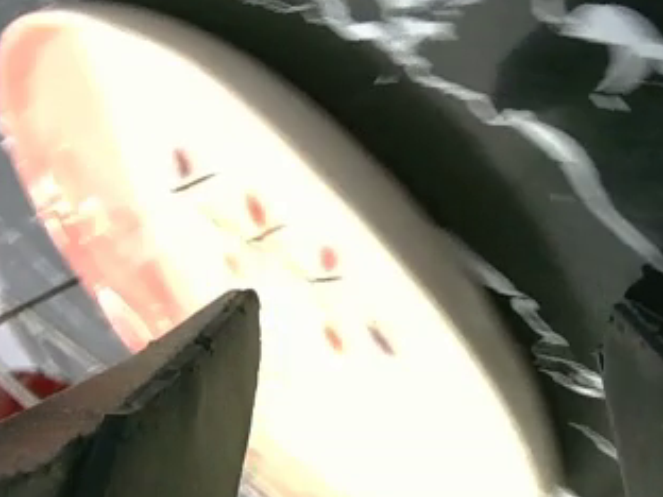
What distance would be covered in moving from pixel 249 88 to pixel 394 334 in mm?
69

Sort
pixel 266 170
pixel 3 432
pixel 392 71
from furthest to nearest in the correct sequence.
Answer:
pixel 266 170
pixel 392 71
pixel 3 432

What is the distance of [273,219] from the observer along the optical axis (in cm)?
20.5

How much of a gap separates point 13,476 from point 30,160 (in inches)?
7.52

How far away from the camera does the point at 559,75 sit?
0.397ft

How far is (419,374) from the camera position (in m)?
0.199

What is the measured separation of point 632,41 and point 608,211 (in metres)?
0.033

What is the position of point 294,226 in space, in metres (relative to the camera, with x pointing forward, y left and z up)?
(0.199, 0.008, 0.005)

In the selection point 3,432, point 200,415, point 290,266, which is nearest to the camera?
point 3,432

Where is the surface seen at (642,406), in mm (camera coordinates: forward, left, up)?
(119, -46, -23)

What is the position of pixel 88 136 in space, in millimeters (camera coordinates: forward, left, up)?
(241, 67, 31)

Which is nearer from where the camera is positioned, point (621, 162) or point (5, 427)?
point (5, 427)

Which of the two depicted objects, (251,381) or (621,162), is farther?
(251,381)

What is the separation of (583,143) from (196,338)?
0.066 meters

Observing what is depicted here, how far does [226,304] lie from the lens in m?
0.144

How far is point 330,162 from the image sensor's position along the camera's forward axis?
0.156 metres

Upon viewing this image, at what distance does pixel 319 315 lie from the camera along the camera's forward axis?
0.218 meters

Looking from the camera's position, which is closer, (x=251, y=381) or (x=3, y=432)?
(x=3, y=432)

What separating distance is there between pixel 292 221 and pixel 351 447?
0.090m

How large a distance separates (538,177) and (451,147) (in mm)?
19

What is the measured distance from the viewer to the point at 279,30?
16.5 cm

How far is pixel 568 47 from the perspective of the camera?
0.117m

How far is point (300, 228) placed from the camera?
197 millimetres
